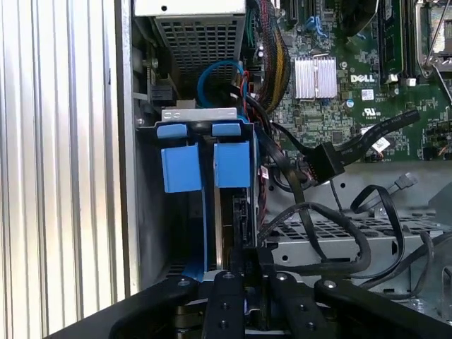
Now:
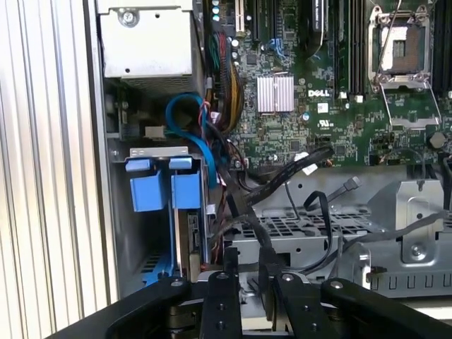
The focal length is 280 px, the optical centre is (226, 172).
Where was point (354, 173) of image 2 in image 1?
[404, 170]
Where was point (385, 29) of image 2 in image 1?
[435, 8]
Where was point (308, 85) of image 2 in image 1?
[350, 69]
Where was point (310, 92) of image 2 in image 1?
[353, 77]
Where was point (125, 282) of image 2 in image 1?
hidden
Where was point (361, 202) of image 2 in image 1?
[416, 204]
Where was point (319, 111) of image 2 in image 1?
[364, 98]
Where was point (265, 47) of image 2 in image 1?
[301, 28]
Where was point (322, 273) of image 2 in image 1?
[391, 285]
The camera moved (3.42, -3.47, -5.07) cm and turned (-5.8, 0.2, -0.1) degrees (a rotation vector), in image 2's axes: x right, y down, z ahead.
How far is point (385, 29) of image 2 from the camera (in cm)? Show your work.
In image 1: (435, 8)
Lens distortion: small
Corrected for the turn = (435, 8) rotated by (5.8, -0.2, 0.1) degrees = (448, -32)
Disparity in x = 448 - 385 = 63 px
Pixels from centre = 448 - 226 = 222 px
Depth = (focal length * move right - pixels from centre * move ahead) / disparity = (280 * 3.42 - 222 * (-5.07)) / 63 = (957.6 - (-1125.54)) / 63 = 2083.14 / 63 = 33.1 cm
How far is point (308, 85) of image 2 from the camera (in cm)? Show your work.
In image 1: (350, 69)
Lens distortion: small
Corrected for the turn = (350, 69) rotated by (5.8, -0.2, 0.1) degrees = (354, 36)
Disparity in y = 36 - 85 = -49 px
Pixels from centre = 36 - 172 = -136 px
Depth = (focal length * move down - pixels from centre * move ahead) / disparity = (280 * (-3.47) - (-136) * (-5.07)) / (-49) = (-971.6 - 689.52) / (-49) = -1661.12 / (-49) = 33.9 cm
